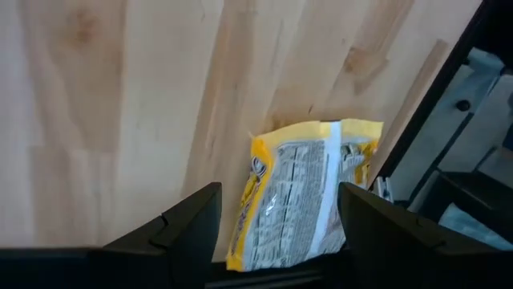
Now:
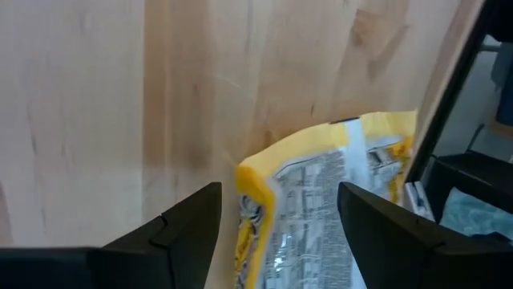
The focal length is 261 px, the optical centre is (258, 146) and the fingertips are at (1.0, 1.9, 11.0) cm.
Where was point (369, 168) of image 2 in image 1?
[341, 155]
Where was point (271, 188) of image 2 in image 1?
[272, 156]
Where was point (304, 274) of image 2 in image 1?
[285, 219]
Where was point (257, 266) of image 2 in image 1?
[256, 205]
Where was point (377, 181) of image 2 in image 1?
[344, 165]
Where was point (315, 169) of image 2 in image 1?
[304, 150]
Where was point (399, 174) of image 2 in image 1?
[366, 166]
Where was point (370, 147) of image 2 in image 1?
[345, 142]
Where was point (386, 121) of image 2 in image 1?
[360, 126]
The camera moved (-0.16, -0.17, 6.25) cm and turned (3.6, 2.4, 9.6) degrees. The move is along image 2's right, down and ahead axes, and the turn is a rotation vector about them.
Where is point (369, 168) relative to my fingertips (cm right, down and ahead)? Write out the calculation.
In image 1: (341, 155)
Lens distortion: small
Without the rotation = (341, 155) rotated by (-3.6, -2.4, -9.6) degrees = (331, 158)
Shift in x = 331 - 369 = -38 px
Pixels from centre = 331 - 258 = 73 px
Depth = (focal length * move right - pixels from centre * move ahead) / shift = (261 * (-0.16) - 73 * 6.25) / (-38) = (-41.76 - 456.25) / (-38) = -498.01 / (-38) = 13.1 cm
Right of the camera = (x - centre x) * depth / focal length = (369 - 258) * 13.1 / 261 = 5.6 cm
Down from the camera = (y - centre y) * depth / focal length = (168 - 146) * 13.1 / 261 = 1.1 cm
From the fingertips = (right, down, depth) - fingertips = (5.6, 1.1, 13.1) - (1.0, 1.9, 11.0) = (4.6, -0.8, 2.1) cm
If I closed now, would that point be between the fingertips? no
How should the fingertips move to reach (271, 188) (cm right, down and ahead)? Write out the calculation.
In image 1: (272, 156)
Lens distortion: small, but the parallax is too slight for a reliable depth
Depth ≈ 10.7 cm
Right of the camera = (x - centre x) * depth / focal length = (271 - 258) * 10.7 / 261 = 0.5 cm
Down from the camera = (y - centre y) * depth / focal length = (188 - 146) * 10.7 / 261 = 1.7 cm
From the fingertips = (right, down, depth) - fingertips = (0.5, 1.7, 10.7) - (1.0, 1.9, 11.0) = (-0.5, -0.2, -0.3) cm
If I closed now, would that point be between the fingertips? yes
